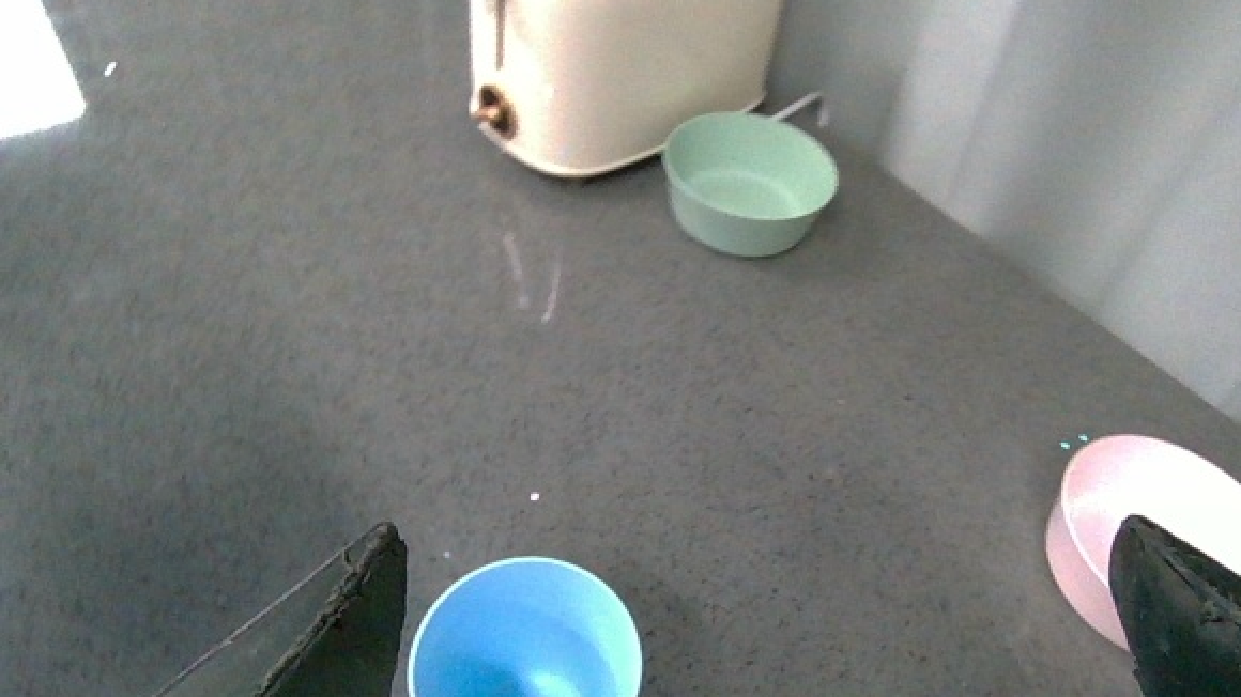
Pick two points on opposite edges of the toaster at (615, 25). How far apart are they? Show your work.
Real size ~ 22.8 cm
Opposite edges: (472, 33), (778, 16)
Apparent size = sqrt((778 - 472)**2 + (33 - 16)**2) = 306 px
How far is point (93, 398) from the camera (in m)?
0.438
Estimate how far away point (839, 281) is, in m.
0.598
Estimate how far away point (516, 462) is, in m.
0.454
